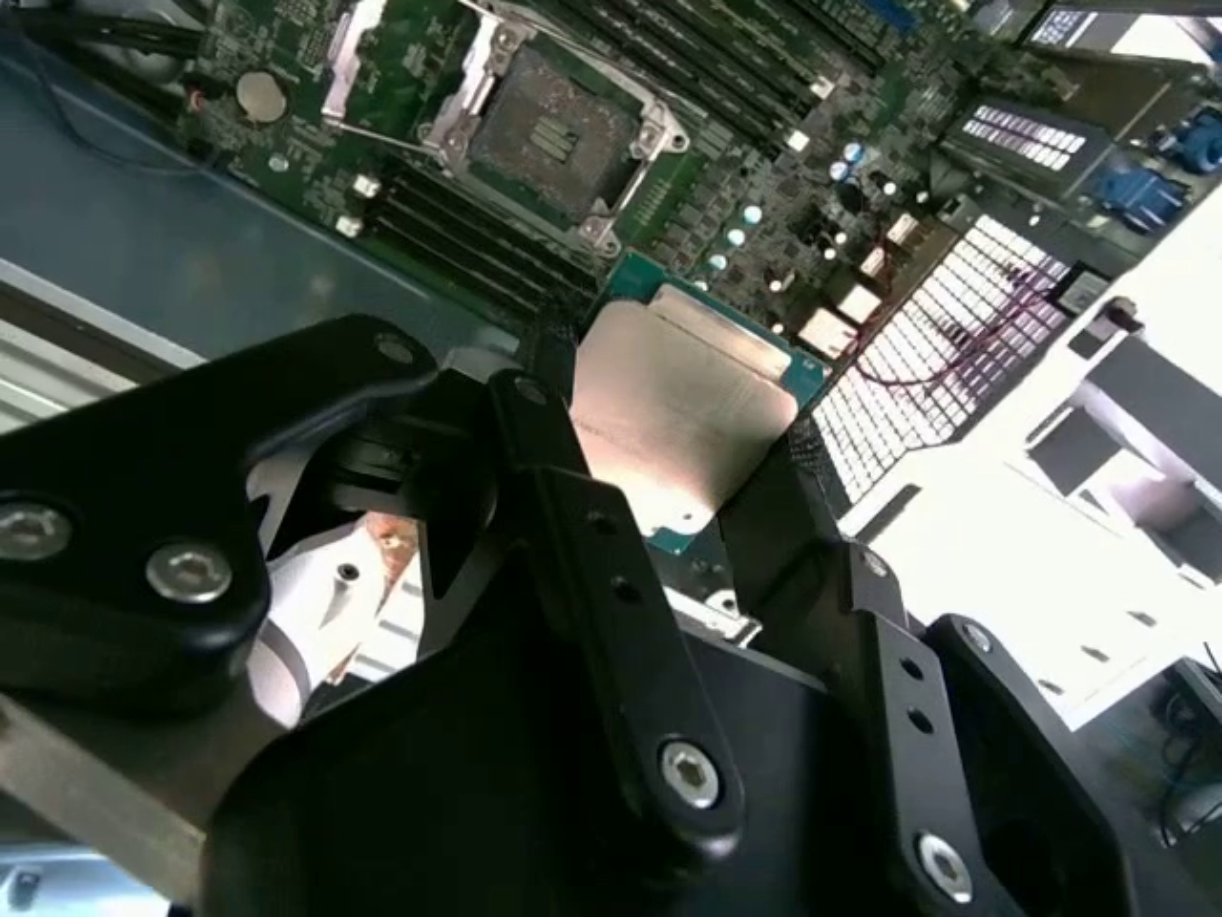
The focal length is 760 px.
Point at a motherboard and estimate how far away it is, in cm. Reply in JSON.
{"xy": [503, 148], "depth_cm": 33.0}
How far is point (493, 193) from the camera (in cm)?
34.0
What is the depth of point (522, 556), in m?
0.086
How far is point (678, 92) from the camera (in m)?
0.319
